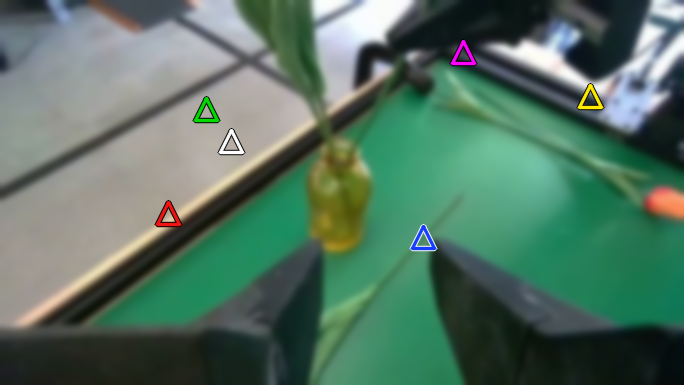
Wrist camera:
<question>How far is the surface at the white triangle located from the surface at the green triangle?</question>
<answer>approx. 0.28 m</answer>
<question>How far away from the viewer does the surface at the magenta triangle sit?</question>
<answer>approx. 0.62 m</answer>
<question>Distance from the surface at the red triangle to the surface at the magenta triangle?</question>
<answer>approx. 1.23 m</answer>
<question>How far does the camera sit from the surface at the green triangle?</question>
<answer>approx. 1.75 m</answer>
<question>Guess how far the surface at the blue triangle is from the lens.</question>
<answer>approx. 0.40 m</answer>
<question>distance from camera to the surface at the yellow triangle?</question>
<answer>approx. 0.56 m</answer>
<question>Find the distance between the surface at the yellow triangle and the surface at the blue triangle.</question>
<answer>approx. 0.41 m</answer>
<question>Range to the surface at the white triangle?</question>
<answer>approx. 1.62 m</answer>
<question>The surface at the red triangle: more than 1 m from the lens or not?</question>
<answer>yes</answer>
